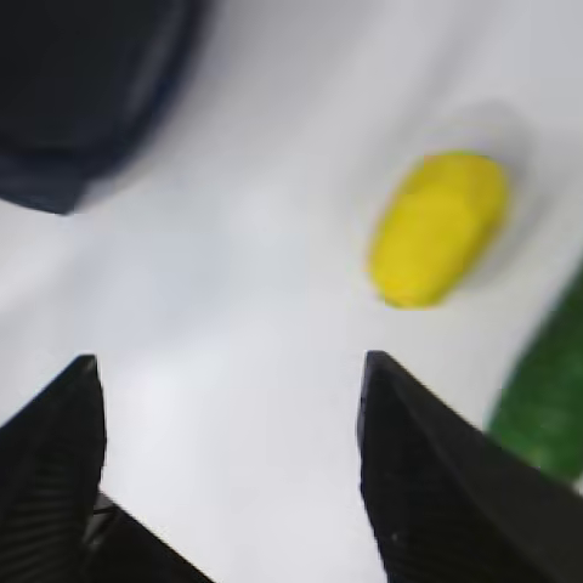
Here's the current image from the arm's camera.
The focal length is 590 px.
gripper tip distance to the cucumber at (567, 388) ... 6.0 inches
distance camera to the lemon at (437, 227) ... 9.1 inches
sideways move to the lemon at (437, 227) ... right: 3.3 inches
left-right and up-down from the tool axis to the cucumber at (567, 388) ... right: 4.8 inches / down: 2.1 inches
